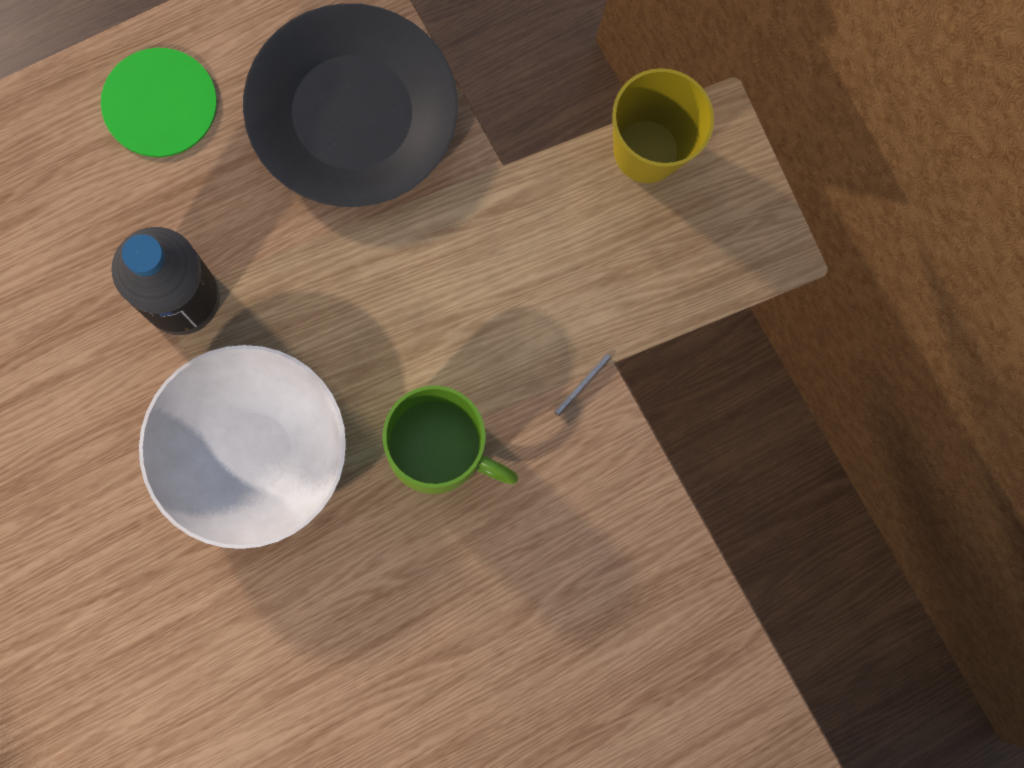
Tell me the distance between the spot at pixel 367,56 and the bowl seen at 242,446. Measure in cm. 37.6 cm.
What's the distance to the spot at pixel 139,263 from the camera position? Measure in cm. 96.7 cm.
Estimate the distance between the camera and the coaster seen at 158,102. Measure in cm. 114.0 cm.
Quick one: depth of the mug seen at 438,441? Measure in cm. 110.8 cm.
